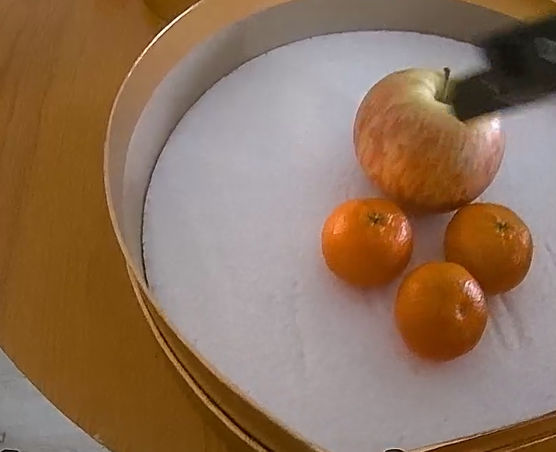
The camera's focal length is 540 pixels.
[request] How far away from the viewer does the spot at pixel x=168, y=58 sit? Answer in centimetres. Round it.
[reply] About 29 cm.
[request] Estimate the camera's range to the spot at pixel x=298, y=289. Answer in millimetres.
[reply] About 254 mm.
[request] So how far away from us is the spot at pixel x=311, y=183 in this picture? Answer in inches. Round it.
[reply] That's 12 in.
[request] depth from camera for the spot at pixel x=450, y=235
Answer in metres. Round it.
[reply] I'd say 0.25 m.
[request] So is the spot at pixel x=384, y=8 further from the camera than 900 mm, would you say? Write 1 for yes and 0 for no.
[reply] 0
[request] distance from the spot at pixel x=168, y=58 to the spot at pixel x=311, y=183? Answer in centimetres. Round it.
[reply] Best guess: 11 cm.
